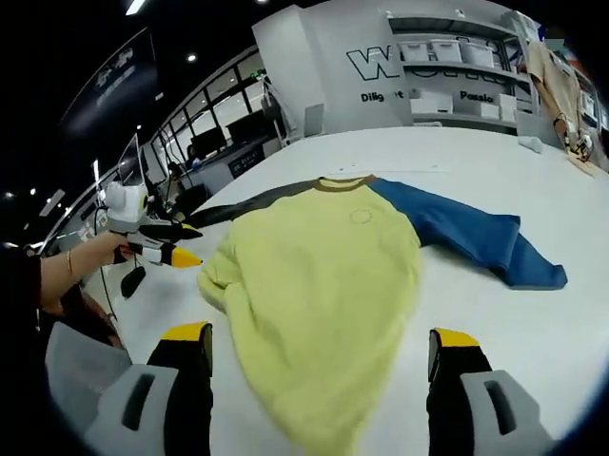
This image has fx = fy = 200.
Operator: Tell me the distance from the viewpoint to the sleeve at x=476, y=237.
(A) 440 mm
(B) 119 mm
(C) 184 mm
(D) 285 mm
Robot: C
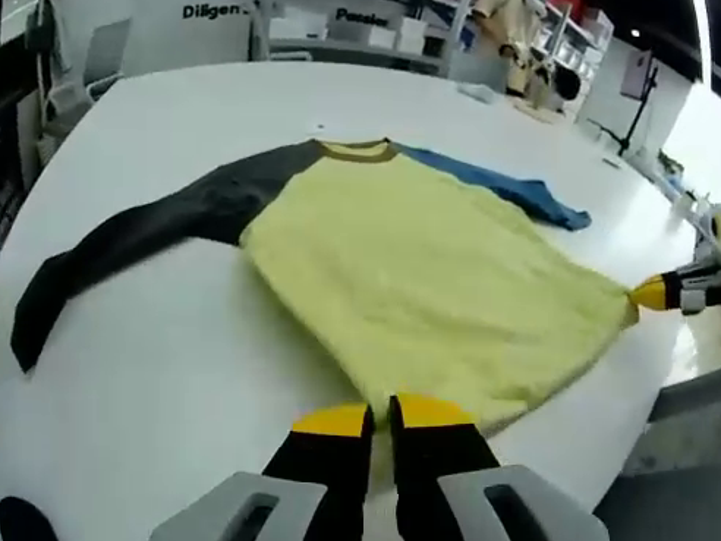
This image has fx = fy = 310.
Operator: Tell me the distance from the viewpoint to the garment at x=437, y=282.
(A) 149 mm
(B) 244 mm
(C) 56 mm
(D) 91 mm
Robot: B
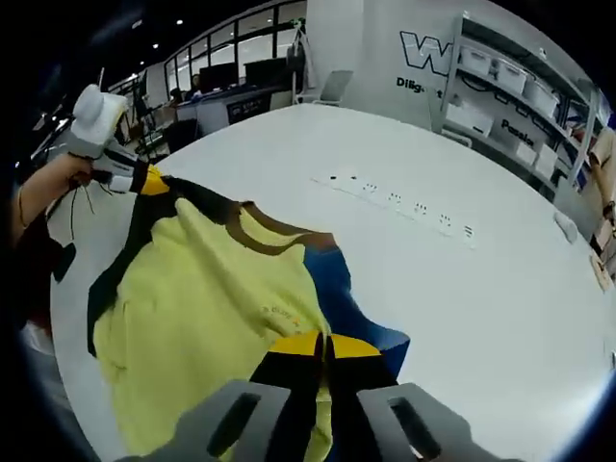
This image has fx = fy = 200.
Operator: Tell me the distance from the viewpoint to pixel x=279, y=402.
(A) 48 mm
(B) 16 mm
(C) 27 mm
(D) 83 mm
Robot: A
